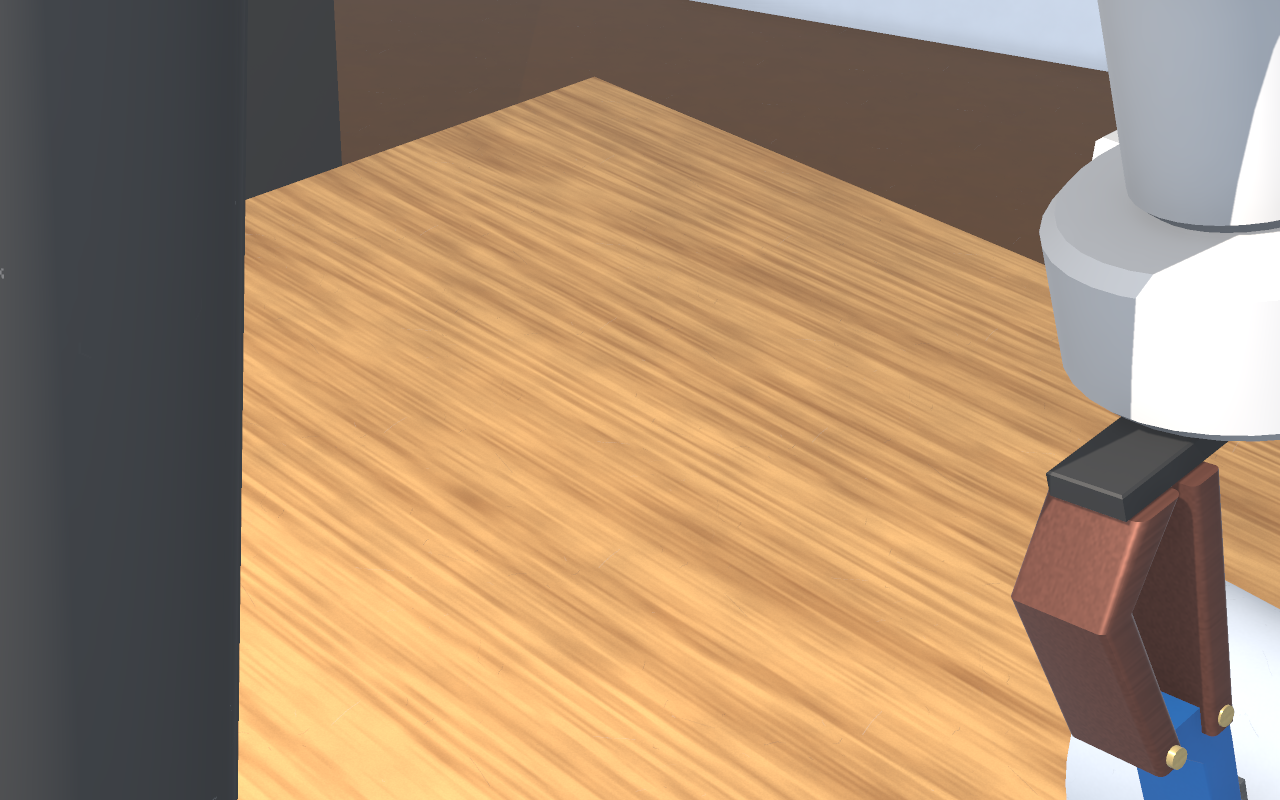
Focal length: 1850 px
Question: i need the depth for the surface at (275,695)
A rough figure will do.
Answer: 76 centimeters

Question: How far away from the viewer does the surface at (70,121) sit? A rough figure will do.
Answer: 23 centimeters

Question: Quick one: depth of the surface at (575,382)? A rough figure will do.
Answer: 98 centimeters

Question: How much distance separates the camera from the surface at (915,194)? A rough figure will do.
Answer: 312 centimeters

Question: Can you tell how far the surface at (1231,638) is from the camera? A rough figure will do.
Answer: 43 centimeters

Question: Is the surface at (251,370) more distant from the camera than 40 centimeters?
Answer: yes

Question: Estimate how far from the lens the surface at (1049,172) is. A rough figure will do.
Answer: 322 centimeters

